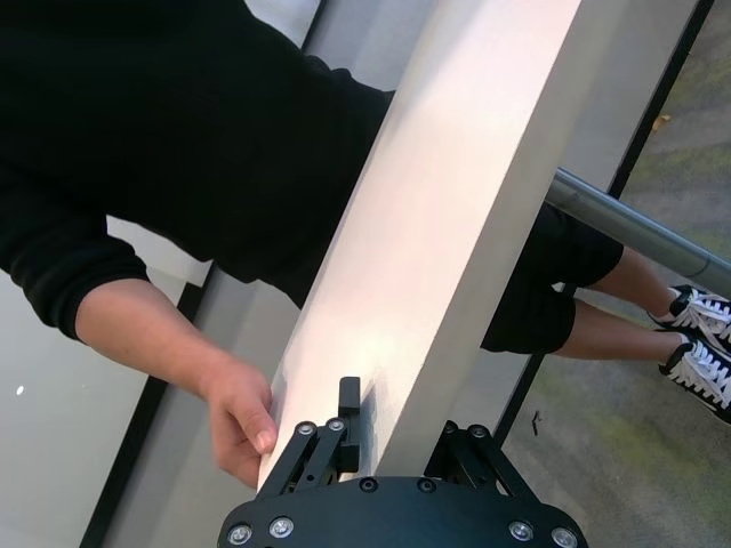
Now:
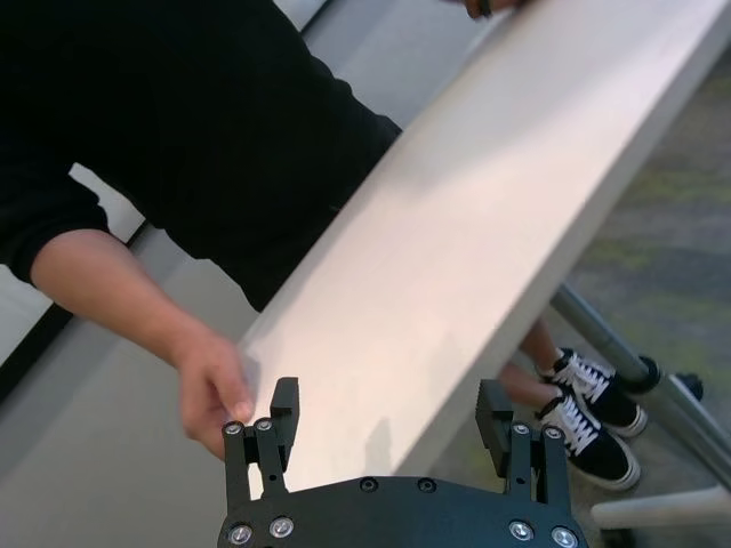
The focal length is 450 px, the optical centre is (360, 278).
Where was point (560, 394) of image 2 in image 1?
[685, 341]
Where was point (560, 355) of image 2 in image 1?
[675, 295]
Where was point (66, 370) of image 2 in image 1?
[182, 413]
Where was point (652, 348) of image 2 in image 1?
out of view
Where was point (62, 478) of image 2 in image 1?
[204, 510]
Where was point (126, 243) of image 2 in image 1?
[201, 287]
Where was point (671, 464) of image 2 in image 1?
out of view
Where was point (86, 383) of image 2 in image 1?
[201, 421]
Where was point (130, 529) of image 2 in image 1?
out of view
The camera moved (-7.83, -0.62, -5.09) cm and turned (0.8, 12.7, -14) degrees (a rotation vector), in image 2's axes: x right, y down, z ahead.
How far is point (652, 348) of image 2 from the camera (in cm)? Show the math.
In image 1: out of view, so can't triangulate
Depth ≈ 101.4 cm
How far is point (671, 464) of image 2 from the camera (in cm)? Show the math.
In image 1: out of view, so can't triangulate
Depth ≈ 84.9 cm
